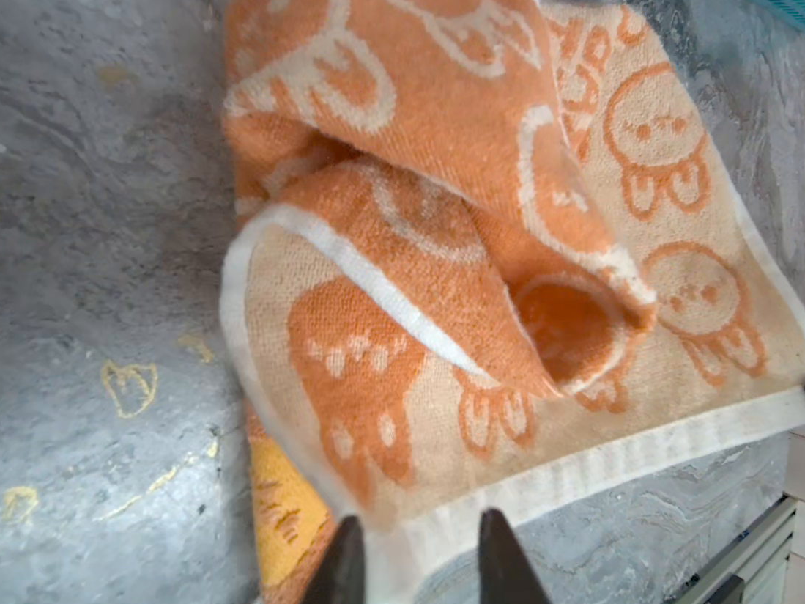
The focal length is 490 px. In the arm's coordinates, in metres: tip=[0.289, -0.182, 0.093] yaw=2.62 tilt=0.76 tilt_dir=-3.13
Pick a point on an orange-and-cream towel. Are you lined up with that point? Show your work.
Orange-and-cream towel: pixel (418, 72)
Spot straight below the gripper: (258, 411)
Gap right in the image: about 0.022 m
Gap up in the image: about 0.090 m
Image right, in the arm's axes = (cos(yaw), sin(yaw)) = (cos(2.62), sin(2.62)) = (-0.867, 0.498)
Image up, in the arm's axes = (-sin(yaw), cos(yaw)) = (-0.498, -0.867)
Move = gap right * image right + gap up * image up = 0.022 * (-0.867, 0.498) + 0.090 * (-0.498, -0.867) = (-0.064, -0.067) m
Goal = tip + move = (0.289, -0.182) + (-0.064, -0.067) = (0.225, -0.249) m
Length of the move = sqrt((-0.064)^2 + (-0.067)^2) = 0.093 m
Lined up (within 0.02 m)? 0.093 >= 0.02, so no
